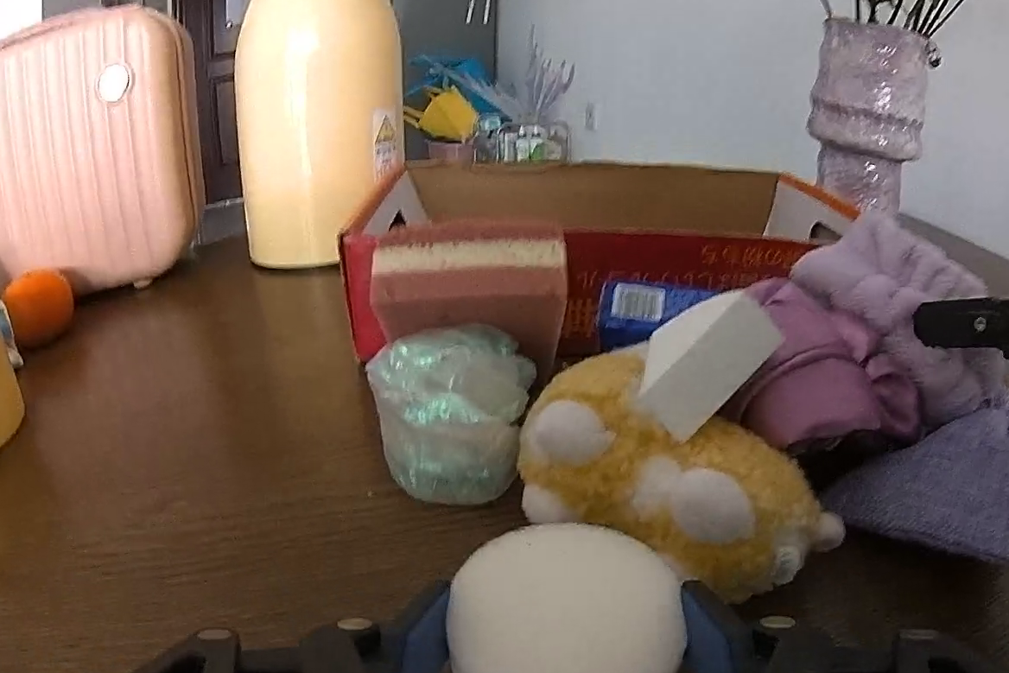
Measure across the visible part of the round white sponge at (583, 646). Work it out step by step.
Real span ≈ 4.8 cm
Edges: (449, 646), (684, 646)
Apparent span = 684 - 449 = 235 px
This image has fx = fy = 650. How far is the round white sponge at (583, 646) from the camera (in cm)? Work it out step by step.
Depth = focal length × real span / apparent span = 650 × 4.8 / 235 = 13.3 cm
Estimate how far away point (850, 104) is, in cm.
57.9
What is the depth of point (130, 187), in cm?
39.2
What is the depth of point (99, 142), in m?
0.361
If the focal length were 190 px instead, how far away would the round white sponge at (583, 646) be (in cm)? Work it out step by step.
Depth = focal length × real span / apparent span = 190 × 4.8 / 235 = 3.9 cm
